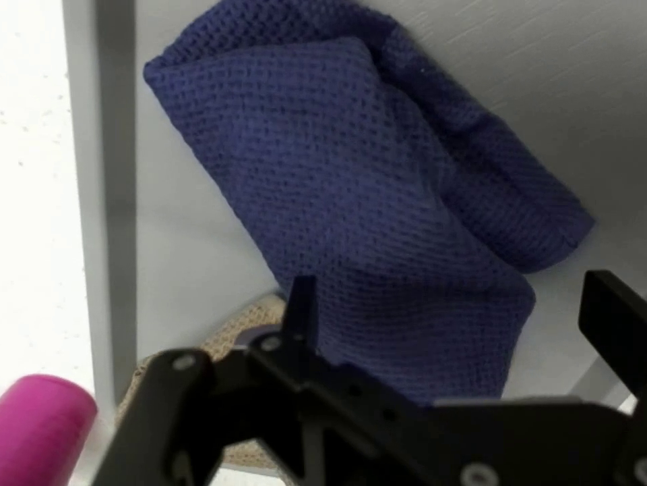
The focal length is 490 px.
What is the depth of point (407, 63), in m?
0.18
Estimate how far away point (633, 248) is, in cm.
24.1
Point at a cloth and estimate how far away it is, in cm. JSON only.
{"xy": [395, 200], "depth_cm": 15.9}
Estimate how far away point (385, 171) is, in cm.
15.7
